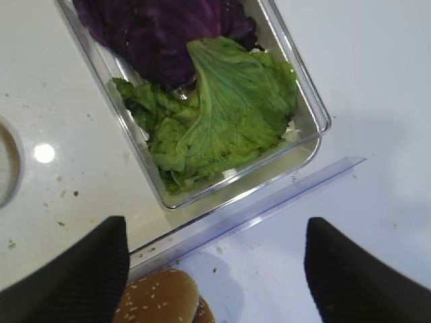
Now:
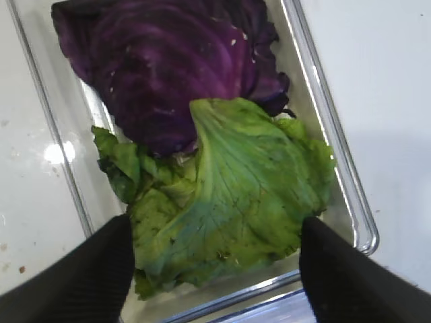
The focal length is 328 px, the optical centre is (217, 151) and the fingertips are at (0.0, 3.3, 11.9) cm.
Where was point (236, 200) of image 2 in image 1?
[229, 115]
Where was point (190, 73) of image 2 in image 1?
[183, 22]
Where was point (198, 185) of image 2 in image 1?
[201, 105]
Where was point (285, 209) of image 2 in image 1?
[265, 120]
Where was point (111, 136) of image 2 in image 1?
[128, 83]
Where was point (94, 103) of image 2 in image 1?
[110, 61]
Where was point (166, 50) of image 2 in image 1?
[163, 7]
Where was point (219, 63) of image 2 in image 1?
[203, 13]
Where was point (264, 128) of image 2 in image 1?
[242, 57]
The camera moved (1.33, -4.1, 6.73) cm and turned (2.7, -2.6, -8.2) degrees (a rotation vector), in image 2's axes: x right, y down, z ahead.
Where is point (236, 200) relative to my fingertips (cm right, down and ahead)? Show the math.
Same point in image 1: (229, 115)
Lens distortion: small
With the camera's turn undone = (229, 115) rotated by (-2.7, 2.6, 8.2) degrees = (248, 134)
Parallax in y = 134 - 200 = -66 px
Pixels from centre = 134 - 151 = -17 px
Depth = (focal length · move down - pixels from centre · move ahead) / parallax = (328 · (-4.1) - (-17) · 6.73) / (-66) = (-1344.8 - (-114.41)) / (-66) = -1230.39 / (-66) = 18.6 cm
Right of the camera = (x - centre x) · depth / focal length = (236 - 217) · 18.6 / 328 = 1.1 cm
Down from the camera = (y - centre y) · depth / focal length = (200 - 151) · 18.6 / 328 = 2.8 cm
Offset = (right, down, depth) - fingertips = (1.1, 2.8, 18.6) - (0.0, 3.3, 11.9) = (1.1, -0.5, 6.7) cm
If I closed now, would that point be between the fingertips? no
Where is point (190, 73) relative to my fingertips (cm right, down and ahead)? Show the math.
Same point in image 1: (183, 22)
Lens distortion: small
With the camera's turn undone = (183, 22) rotated by (-2.7, 2.6, 8.2) degrees = (216, 37)
Parallax in y = 37 - 73 = -36 px
Pixels from centre = 37 - 151 = -114 px
Depth = (focal length · move down - pixels from centre · move ahead) / parallax = (328 · (-4.1) - (-114) · 6.73) / (-36) = (-1344.8 - (-767.22)) / (-36) = -577.58 / (-36) = 16.0 cm
Right of the camera = (x - centre x) · depth / focal length = (190 - 217) · 16.0 / 328 = -1.3 cm
Down from the camera = (y - centre y) · depth / focal length = (73 - 151) · 16.0 / 328 = -3.8 cm
Offset = (right, down, depth) - fingertips = (-1.3, -3.8, 16.0) - (0.0, 3.3, 11.9) = (-1.3, -7.1, 4.1) cm
If I closed now, would that point be between the fingertips? no
